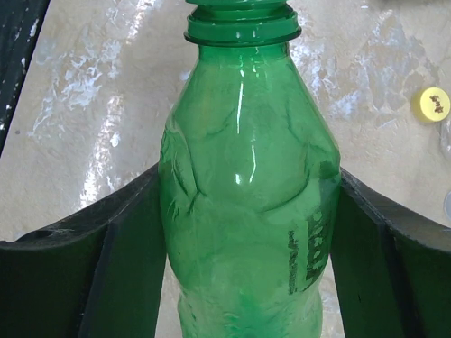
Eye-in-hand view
Does moving the yellow cap near [430, 103] to where the green bottle is mean moving it farther from the camera or closer to the camera? closer
Imagine someone sliding the yellow cap near [430, 103] over to the green bottle. Right or left, in the image? left
Take the yellow cap near [430, 103] as the reference point: in the frame, is the green bottle up or down from it? down
With fingers that open to 5 cm, is the yellow cap near [430, 103] too wide for the gripper to close around it? no
